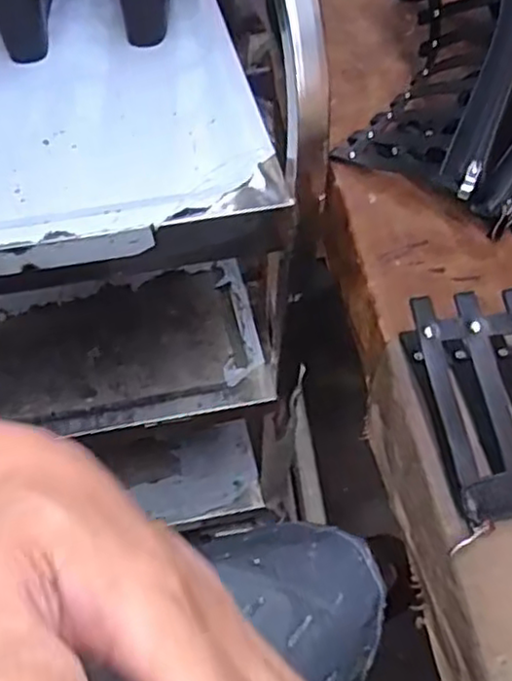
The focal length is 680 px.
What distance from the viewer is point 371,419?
0.51 meters

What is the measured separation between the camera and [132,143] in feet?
1.82

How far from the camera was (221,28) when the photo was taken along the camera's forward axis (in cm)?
62.9

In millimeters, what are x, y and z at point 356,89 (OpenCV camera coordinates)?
(98, -244, 639)

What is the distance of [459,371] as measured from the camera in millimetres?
445

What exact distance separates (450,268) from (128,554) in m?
0.39

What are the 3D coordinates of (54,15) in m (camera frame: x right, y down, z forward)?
(-0.212, -0.343, 0.675)

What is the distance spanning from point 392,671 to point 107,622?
98.2 cm

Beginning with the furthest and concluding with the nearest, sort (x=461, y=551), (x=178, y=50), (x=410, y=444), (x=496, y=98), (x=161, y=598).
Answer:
(x=178, y=50) > (x=496, y=98) > (x=410, y=444) > (x=461, y=551) > (x=161, y=598)

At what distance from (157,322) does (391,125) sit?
35.0 centimetres

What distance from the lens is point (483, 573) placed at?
14.97 inches

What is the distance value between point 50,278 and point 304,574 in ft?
0.94

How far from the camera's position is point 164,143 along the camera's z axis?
0.55 meters

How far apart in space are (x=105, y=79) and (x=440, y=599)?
51.0 centimetres

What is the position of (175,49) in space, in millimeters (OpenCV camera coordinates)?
(-78, -286, 636)

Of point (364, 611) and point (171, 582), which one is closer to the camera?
point (171, 582)

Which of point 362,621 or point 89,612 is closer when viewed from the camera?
point 89,612

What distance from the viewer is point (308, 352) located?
135.0cm

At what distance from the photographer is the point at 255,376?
2.405ft

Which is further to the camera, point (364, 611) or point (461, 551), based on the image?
point (364, 611)

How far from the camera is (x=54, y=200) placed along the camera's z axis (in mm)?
509

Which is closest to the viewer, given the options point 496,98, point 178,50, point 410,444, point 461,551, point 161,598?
point 161,598

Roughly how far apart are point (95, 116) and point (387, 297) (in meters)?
0.30
